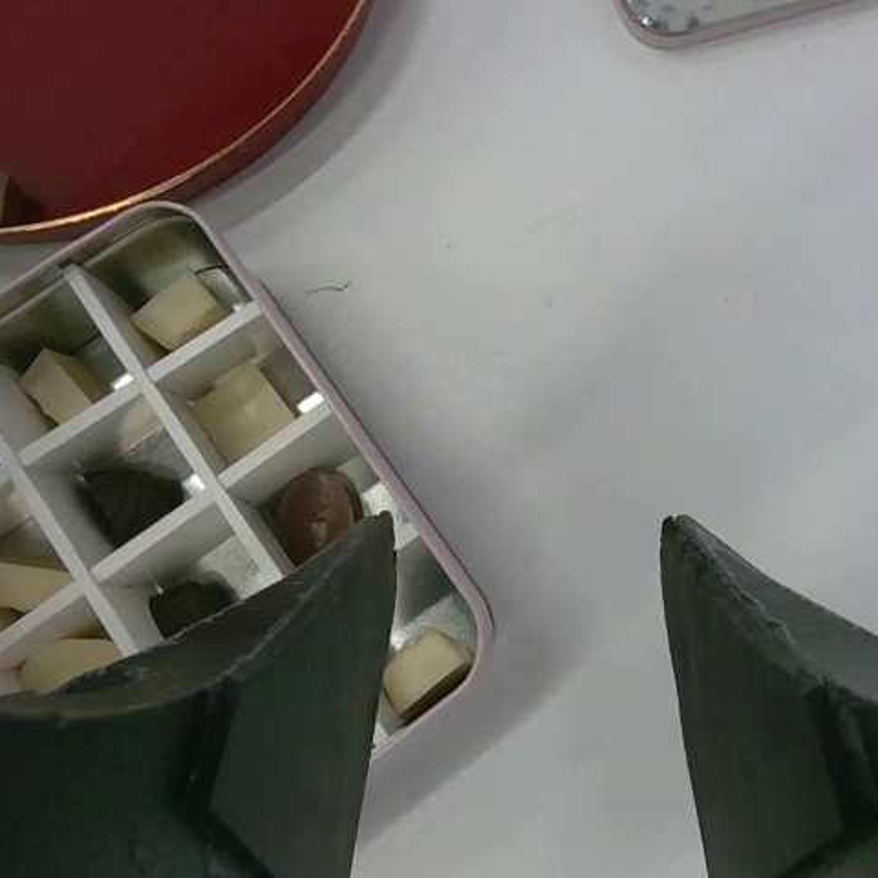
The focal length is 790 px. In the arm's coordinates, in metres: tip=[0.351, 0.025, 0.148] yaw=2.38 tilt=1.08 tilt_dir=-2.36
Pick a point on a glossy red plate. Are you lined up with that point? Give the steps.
Glossy red plate: at (114, 99)
Where the gripper would land if lowered vertically: (508, 561)
Error right in the image ≈ -0.156 m
Error up in the image ≈ 0.180 m
Image right, in the arm's axes = (cos(yaw), sin(yaw)) = (cos(2.38), sin(2.38)) = (-0.724, 0.690)
Image up, in the arm's axes = (-sin(yaw), cos(yaw)) = (-0.690, -0.724)
Move = error right × image right + error up × image up = -0.156 × (-0.724, 0.690) + 0.180 × (-0.690, -0.724) = (-0.011, -0.238) m
Target = tip + move = (0.351, 0.025) + (-0.011, -0.238) = (0.340, -0.213) m
Distance to move = √((-0.011)² + (-0.238)²) = 0.238 m
Lined up (within 0.02 m)? 0.238 ≥ 0.02, so no
